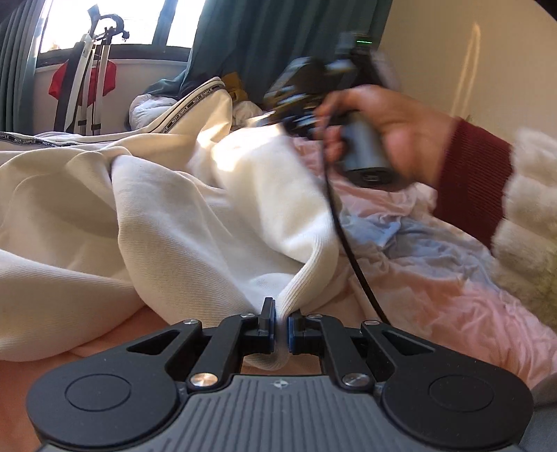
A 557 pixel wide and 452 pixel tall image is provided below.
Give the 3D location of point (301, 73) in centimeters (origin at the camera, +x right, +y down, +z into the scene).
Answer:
(2.2, -17.8, 23.9)

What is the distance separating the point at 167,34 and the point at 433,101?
1826mm

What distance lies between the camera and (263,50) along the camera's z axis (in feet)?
4.421

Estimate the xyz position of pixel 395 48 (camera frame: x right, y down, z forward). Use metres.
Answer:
(0.938, -1.550, 1.535)

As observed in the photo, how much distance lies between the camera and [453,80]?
1212 millimetres

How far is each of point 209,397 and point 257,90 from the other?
178.8 cm

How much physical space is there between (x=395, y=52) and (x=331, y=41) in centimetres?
55.0

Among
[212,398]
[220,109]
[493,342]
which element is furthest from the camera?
[220,109]

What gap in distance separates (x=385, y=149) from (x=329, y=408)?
0.198 metres

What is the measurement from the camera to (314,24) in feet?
4.509

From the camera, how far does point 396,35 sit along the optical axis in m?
1.482

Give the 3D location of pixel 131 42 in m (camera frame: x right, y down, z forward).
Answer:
(-0.932, -1.229, 1.065)

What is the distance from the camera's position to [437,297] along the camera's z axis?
317mm

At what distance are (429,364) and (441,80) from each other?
78.45 inches

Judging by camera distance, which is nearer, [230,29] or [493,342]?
[493,342]

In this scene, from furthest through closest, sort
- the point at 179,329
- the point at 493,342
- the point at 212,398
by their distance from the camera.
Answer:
the point at 493,342 → the point at 179,329 → the point at 212,398

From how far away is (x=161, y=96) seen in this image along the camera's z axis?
1.059m

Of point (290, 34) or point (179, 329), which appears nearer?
point (179, 329)

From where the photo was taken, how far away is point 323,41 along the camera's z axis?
149.1 centimetres

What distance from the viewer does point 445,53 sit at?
118.9cm

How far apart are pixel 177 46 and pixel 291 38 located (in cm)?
75.6

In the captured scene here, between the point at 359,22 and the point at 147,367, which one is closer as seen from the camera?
the point at 147,367

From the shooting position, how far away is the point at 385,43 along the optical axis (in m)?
1.607
